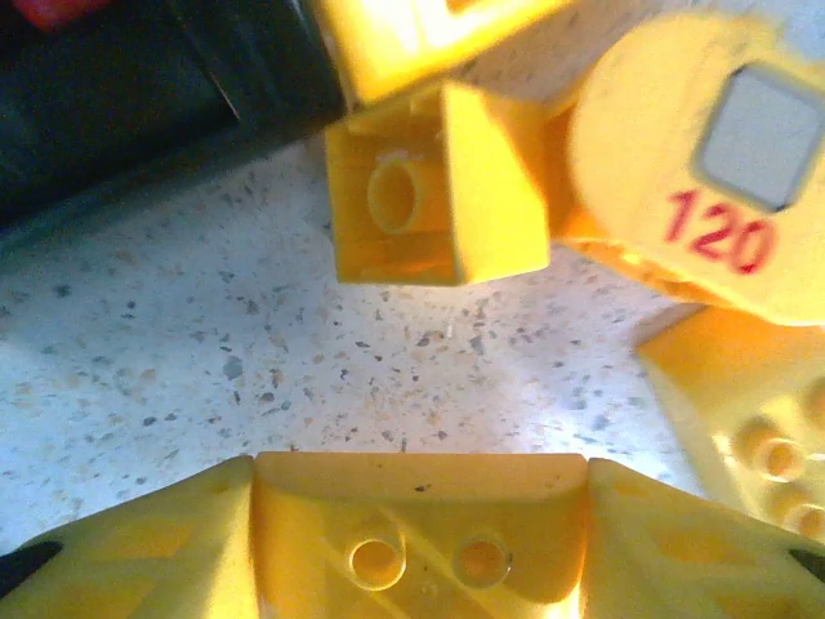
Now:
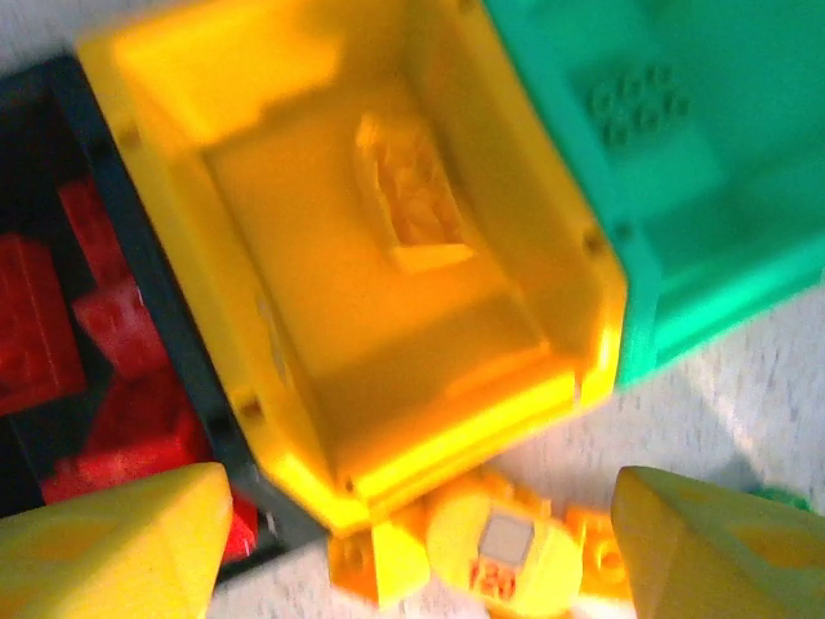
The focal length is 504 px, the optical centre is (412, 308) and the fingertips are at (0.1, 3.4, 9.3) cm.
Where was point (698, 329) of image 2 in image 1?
out of view
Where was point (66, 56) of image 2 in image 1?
out of view
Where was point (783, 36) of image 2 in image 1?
out of view
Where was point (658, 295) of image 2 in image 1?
out of view
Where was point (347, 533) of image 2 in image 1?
[375, 123]
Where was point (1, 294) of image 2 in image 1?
out of view
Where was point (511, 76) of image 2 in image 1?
out of view
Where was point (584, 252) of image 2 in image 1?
out of view
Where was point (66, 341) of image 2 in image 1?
out of view
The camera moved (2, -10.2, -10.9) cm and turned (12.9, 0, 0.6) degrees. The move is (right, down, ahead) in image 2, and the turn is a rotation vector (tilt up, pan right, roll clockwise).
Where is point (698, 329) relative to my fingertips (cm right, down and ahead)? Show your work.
Match in image 1: out of view, so can't triangulate
Depth by eye ~ 19.6 cm
Right of the camera = (x - centre x) * depth / focal length = (698 - 412) * 19.6 / 504 = 11.1 cm
Down from the camera = (y - centre y) * depth / focal length = (329 - 308) * 19.6 / 504 = 0.8 cm
From the fingertips = (right, down, depth) - fingertips = (11.1, 0.8, 19.6) - (0.1, 3.4, 9.3) = (11.0, -2.6, 10.3) cm
Between the fingers? no
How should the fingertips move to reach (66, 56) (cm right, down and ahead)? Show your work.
Match in image 1: out of view, so can't triangulate
Depth by eye ~ 15.0 cm
Right of the camera ~ -10.5 cm
Down from the camera ~ -7.6 cm
From the fingertips = (right, down, depth) - fingertips = (-10.5, -7.6, 15.0) - (0.1, 3.4, 9.3) = (-10.6, -11.0, 5.7) cm
Between the fingers? no
